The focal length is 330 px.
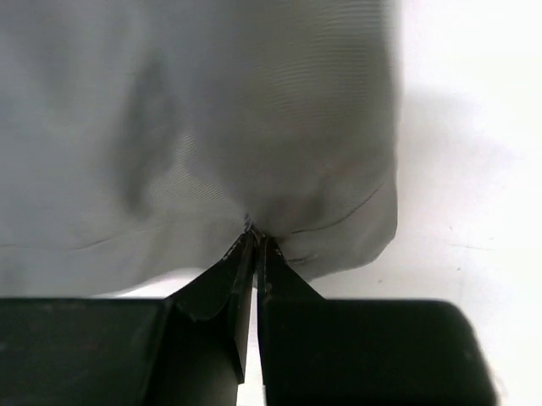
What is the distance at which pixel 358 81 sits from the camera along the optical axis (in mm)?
132

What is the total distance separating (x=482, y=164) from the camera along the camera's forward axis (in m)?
0.150

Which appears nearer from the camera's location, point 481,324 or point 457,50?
point 457,50

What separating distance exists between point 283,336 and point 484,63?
0.477ft

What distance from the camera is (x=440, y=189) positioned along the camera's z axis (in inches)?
6.19

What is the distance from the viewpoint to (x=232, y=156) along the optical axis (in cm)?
14.4

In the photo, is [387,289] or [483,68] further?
[387,289]

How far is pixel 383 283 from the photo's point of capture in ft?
0.602

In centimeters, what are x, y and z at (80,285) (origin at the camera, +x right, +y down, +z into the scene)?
(-11.1, 4.6, 19.1)

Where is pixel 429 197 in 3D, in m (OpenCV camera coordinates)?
(0.077, -0.004, 0.160)

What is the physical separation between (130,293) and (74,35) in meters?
0.137

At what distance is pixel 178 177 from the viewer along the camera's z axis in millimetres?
153

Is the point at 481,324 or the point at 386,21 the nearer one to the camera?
the point at 386,21

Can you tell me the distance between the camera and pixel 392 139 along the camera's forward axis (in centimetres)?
14.5

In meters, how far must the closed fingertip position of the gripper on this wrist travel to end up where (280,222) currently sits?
0.015

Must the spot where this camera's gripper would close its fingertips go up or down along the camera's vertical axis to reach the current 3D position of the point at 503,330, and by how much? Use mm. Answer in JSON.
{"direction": "down", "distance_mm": 59}

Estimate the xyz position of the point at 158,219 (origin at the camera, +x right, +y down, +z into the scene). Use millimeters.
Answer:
(-57, 7, 167)

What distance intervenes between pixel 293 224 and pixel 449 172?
76 millimetres

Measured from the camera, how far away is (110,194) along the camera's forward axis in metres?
0.161

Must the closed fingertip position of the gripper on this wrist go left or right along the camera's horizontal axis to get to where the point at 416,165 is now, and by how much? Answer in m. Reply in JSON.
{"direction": "right", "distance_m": 0.073}

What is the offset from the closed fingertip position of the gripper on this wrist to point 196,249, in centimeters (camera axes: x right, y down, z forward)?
(-3.3, 0.6, 2.4)

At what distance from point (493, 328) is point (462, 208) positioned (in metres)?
0.093

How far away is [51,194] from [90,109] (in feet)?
0.166

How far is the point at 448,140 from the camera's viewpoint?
0.479 feet
